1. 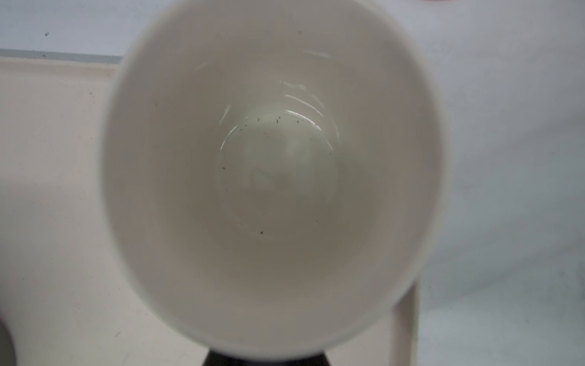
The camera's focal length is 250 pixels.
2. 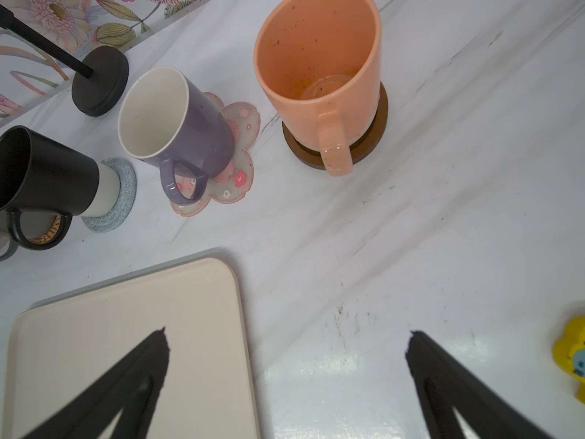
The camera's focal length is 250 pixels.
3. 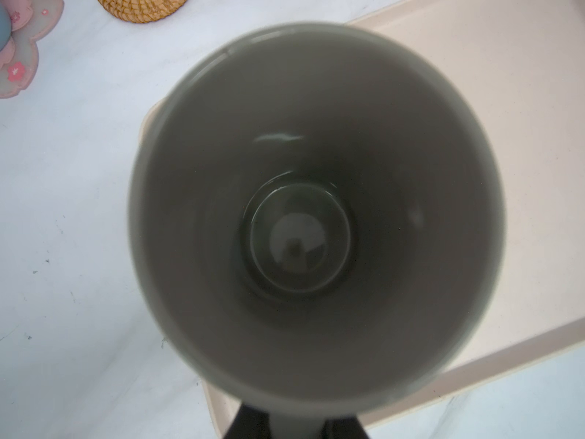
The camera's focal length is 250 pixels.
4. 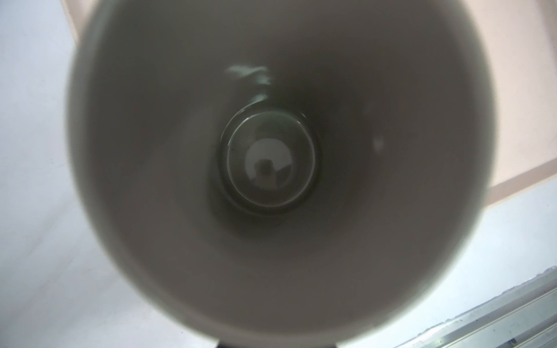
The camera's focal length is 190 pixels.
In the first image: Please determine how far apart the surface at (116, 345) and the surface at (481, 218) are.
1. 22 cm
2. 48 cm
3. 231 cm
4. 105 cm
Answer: 1.
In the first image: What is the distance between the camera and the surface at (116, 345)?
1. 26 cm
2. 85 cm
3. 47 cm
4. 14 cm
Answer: 4.
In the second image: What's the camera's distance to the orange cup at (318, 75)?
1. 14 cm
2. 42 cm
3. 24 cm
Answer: 3.
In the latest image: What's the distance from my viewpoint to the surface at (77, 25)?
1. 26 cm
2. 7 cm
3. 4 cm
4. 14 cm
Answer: 4.
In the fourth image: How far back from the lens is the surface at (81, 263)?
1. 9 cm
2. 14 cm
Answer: 2.
